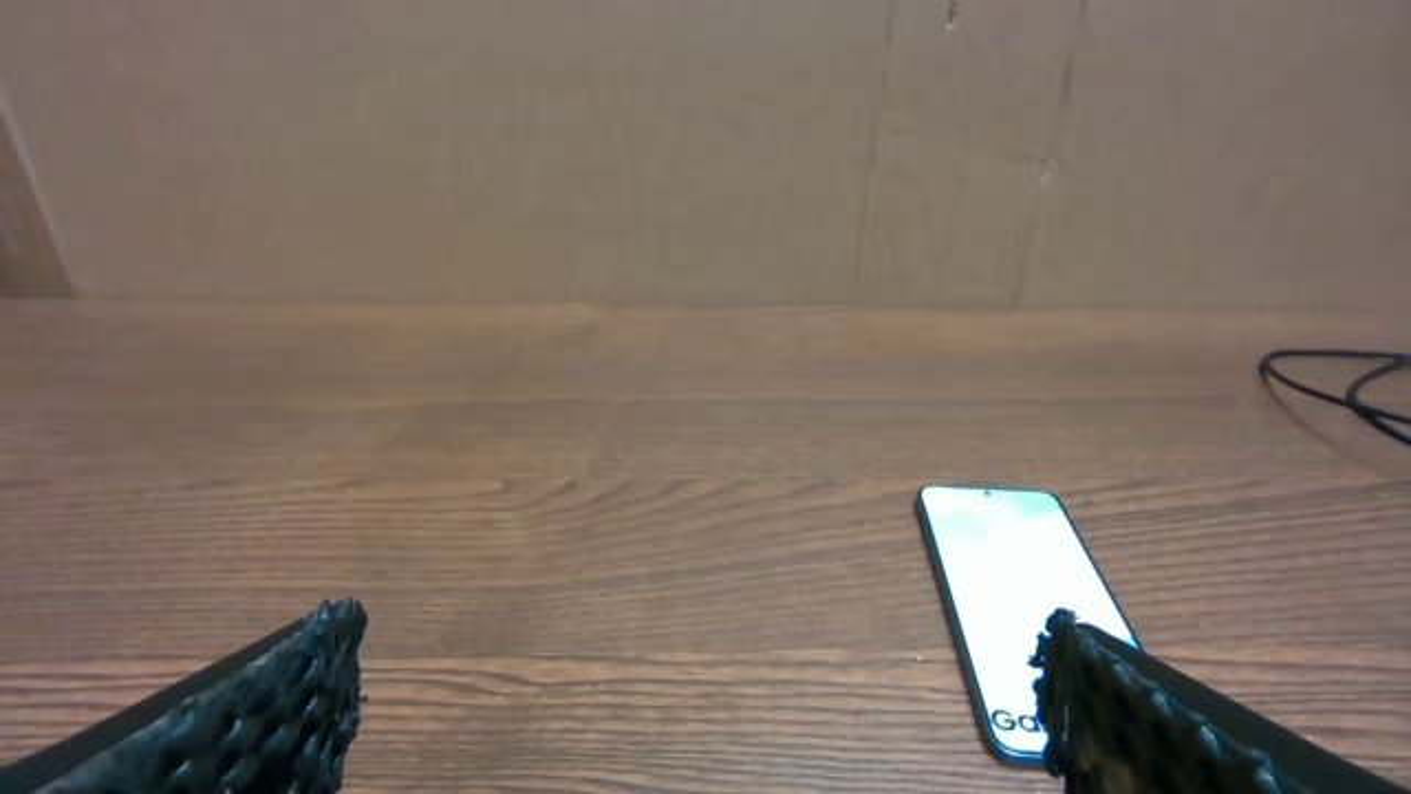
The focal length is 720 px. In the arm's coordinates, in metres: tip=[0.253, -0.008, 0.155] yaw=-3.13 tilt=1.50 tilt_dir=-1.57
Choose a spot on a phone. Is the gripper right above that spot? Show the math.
Phone: pixel (1017, 570)
Spot straight below the gripper: below the picture
Offset right in the picture ≈ 0.152 m
Offset up in the picture ≈ 0.185 m
Picture right, in the arm's axes = (cos(yaw), sin(yaw)) = (cos(-3.13), sin(-3.13)) = (-1.000, -0.012)
Picture up, in the arm's axes = (-sin(yaw), cos(yaw)) = (0.012, -1.000)
Move = offset right × picture right + offset up × picture up = 0.152 × (-1.000, -0.012) + 0.185 × (0.012, -1.000) = (-0.150, -0.187) m
New position = tip + move = (0.253, -0.008) + (-0.150, -0.187) = (0.103, -0.195) m
Length of the move = √((-0.150)² + (-0.187)²) = 0.240 m
Lined up (within 0.02 m)? 0.240 ≥ 0.02, so no
